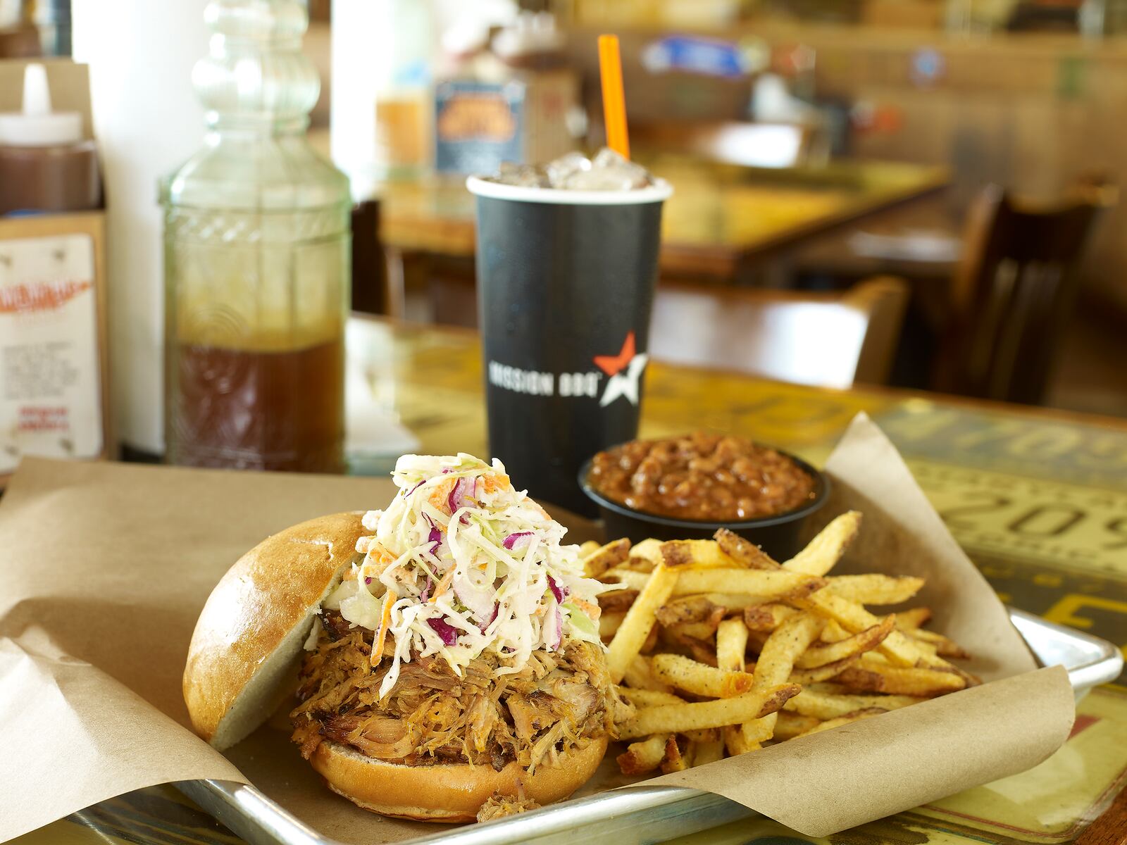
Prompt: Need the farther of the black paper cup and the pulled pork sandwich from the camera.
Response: the black paper cup

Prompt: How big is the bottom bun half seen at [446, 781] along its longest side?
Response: 0.093 m

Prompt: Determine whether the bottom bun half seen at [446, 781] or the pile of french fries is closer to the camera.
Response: the bottom bun half

